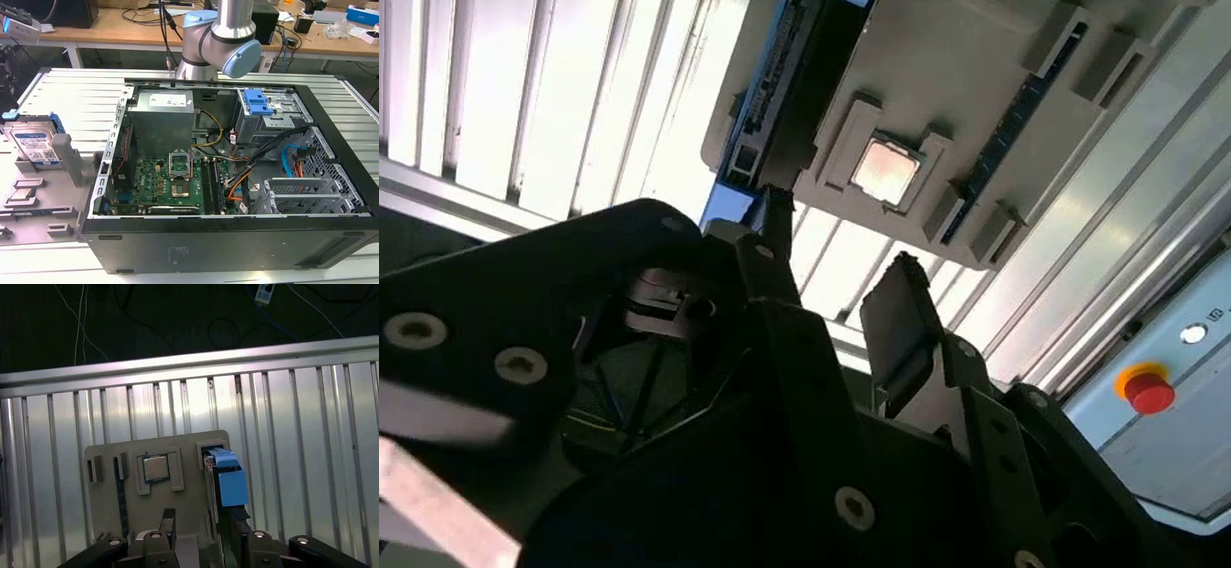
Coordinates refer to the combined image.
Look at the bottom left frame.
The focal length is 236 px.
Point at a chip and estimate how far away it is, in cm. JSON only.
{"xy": [157, 468], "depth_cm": 32.4}
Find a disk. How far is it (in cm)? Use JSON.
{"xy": [228, 481], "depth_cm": 18.1}
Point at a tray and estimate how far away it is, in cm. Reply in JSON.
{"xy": [118, 447], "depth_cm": 33.5}
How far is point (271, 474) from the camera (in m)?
0.339
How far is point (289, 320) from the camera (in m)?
1.187
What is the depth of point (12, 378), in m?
0.346
